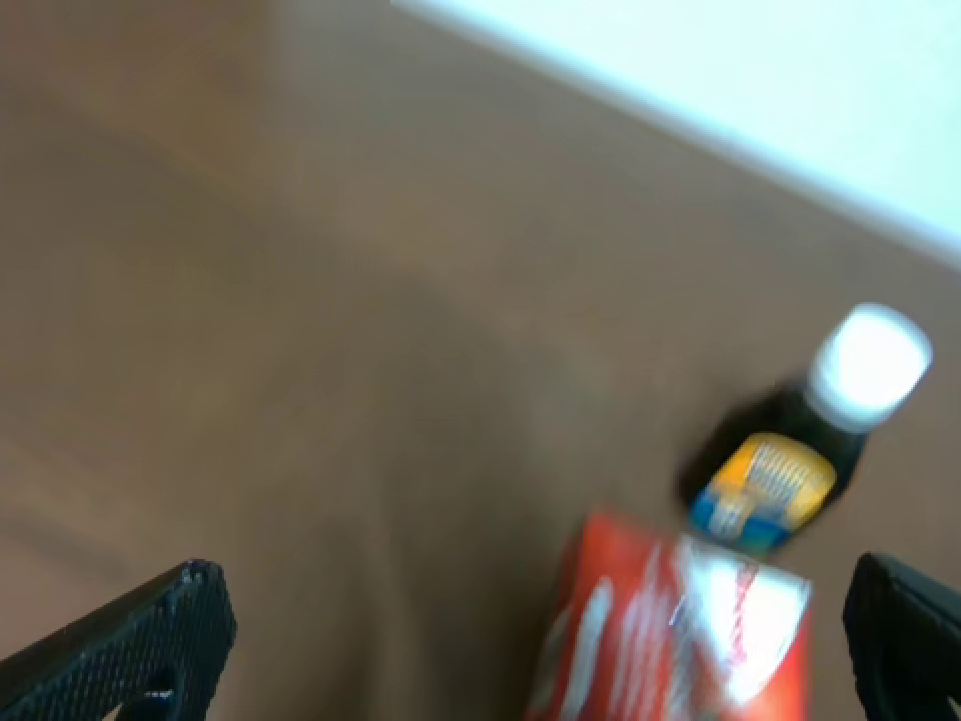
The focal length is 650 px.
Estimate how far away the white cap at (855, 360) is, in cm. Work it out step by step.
True size ≈ 3.1 cm
Endpoints: (827, 339), (906, 398)
Apparent size = √((906 - 827)² + (398 - 339)²) = 99 px
Distance from the camera = focal length · true size / apparent size = 650 · 3.1 / 99 = 20.4 cm
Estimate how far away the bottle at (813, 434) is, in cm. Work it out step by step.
True size ≈ 4.4 cm
Endpoints: (774, 388), (850, 479)
Apparent size = √((850 - 774)² + (479 - 388)²) = 119 px
Distance from the camera = focal length · true size / apparent size = 650 · 4.4 / 119 = 24.0 cm
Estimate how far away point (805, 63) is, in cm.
51.8
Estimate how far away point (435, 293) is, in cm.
34.1
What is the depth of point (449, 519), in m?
0.256
